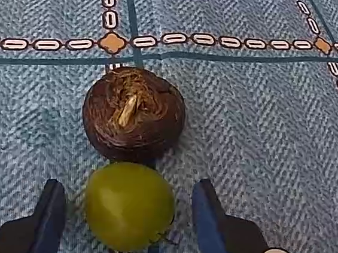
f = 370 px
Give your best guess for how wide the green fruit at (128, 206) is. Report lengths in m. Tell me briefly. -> About 0.029 m.
